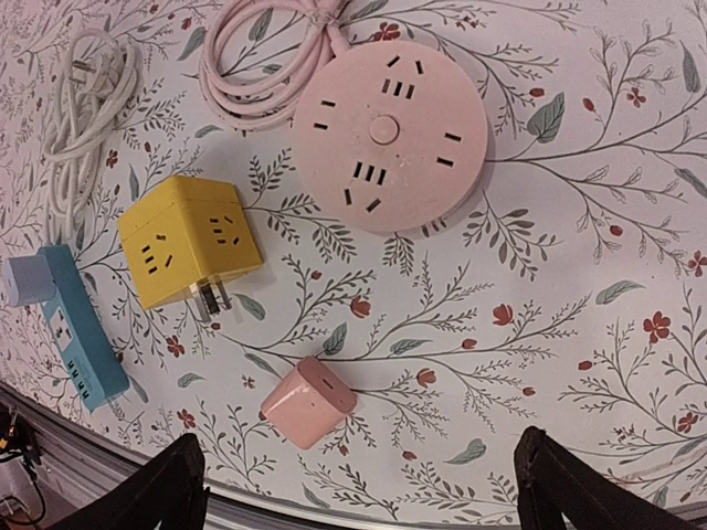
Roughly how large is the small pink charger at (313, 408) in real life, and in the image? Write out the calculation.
True size ≈ 4.0 cm
Endpoints: (282, 378), (332, 427)
Apparent size = √((332 − 282)² + (427 − 378)²) = 70 px
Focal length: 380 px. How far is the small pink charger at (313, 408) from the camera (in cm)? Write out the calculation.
Distance = focal length × true size / apparent size = 380 × 4.0 / 70 = 21.7 cm
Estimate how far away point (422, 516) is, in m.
0.22
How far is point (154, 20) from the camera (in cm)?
24.9
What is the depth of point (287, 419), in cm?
20.8
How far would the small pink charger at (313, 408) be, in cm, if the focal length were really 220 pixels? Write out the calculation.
Distance = focal length × true size / apparent size = 220 × 4.0 / 70 = 12.6 cm
